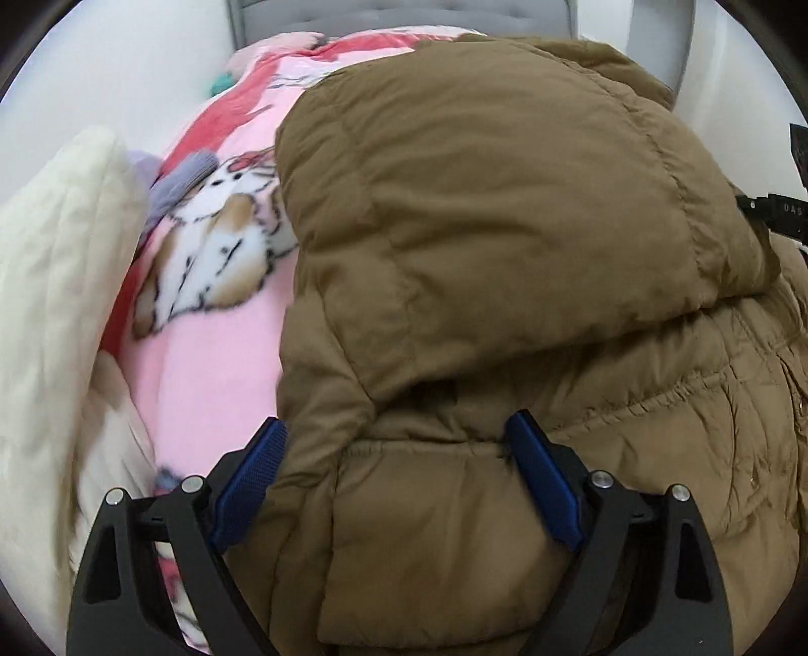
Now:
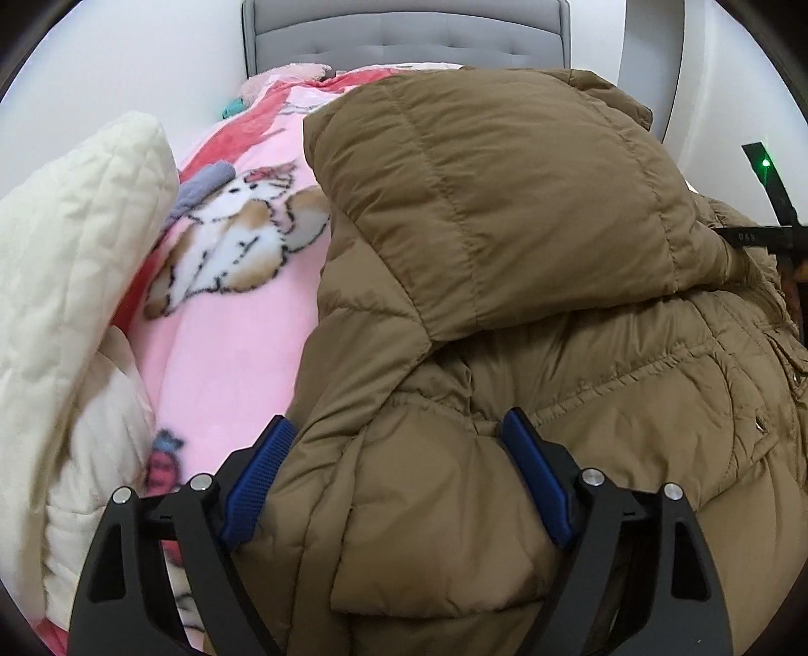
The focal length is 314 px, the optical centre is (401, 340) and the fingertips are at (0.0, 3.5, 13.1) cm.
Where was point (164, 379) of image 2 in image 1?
[158, 411]
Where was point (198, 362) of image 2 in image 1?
[188, 393]
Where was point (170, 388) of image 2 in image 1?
[164, 421]
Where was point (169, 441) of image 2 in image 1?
[170, 479]
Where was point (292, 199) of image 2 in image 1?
[277, 191]
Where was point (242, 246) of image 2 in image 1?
[225, 252]
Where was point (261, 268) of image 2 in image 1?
[246, 279]
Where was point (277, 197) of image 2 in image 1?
[262, 188]
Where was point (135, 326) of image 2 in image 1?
[124, 348]
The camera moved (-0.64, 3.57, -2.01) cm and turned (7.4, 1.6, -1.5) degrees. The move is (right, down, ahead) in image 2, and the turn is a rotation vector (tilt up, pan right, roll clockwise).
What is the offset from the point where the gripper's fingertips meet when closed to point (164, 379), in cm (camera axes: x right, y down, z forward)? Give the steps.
Match in image 1: (158, 411)
Lens distortion: too large to triangulate
Depth by eye ≈ 16.4 cm
Right of the camera ≈ -15.9 cm
Down from the camera ≈ 2.6 cm
Offset = (right, down, depth) - fingertips = (-15.9, 2.6, 16.4) - (0.0, 3.5, 13.1) = (-15.9, -0.9, 3.3) cm
Would the fingertips close on that exact spot? no
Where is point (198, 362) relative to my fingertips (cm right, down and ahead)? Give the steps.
Match in image 1: (188, 393)
Lens distortion: too large to triangulate
Depth by eye ≈ 17.1 cm
Right of the camera ≈ -13.1 cm
Down from the camera ≈ 1.4 cm
Offset = (right, down, depth) - fingertips = (-13.1, 1.4, 17.1) - (0.0, 3.5, 13.1) = (-13.1, -2.1, 4.0) cm
Would the fingertips close on that exact spot? no
